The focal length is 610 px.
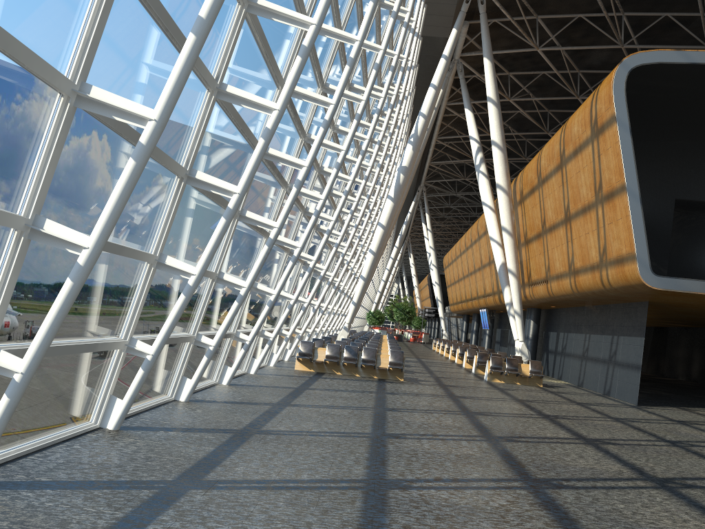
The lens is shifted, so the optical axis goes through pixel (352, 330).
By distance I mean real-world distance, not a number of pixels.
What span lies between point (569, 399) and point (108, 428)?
13570 millimetres

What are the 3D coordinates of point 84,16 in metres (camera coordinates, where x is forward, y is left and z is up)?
(4.69, 2.07, 2.43)

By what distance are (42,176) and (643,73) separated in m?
14.2

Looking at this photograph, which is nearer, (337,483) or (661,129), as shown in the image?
(337,483)

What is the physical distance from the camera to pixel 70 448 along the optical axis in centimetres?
646

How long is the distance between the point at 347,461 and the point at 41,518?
349cm

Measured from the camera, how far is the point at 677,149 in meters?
19.6

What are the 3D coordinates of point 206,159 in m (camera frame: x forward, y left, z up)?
(8.12, 1.96, 2.29)

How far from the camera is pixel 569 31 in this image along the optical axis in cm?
3124

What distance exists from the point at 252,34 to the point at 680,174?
16.6 metres

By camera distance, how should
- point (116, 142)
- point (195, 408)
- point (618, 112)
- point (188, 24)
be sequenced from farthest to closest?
point (618, 112)
point (195, 408)
point (188, 24)
point (116, 142)

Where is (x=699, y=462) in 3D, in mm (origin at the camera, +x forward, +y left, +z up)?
(9400, -5368, -2045)

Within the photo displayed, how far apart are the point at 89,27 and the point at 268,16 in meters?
3.20

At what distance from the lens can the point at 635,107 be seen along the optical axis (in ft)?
54.6

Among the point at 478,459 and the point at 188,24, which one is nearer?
the point at 188,24

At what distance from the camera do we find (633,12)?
2870cm

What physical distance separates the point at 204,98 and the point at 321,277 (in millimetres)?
10939

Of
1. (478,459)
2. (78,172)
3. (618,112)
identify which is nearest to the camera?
(78,172)

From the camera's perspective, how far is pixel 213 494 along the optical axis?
5.40m

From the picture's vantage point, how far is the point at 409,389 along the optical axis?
15.7 metres

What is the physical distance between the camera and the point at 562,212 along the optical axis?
18768mm

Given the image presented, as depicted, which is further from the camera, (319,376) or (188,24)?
(319,376)

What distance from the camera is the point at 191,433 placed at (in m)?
7.81
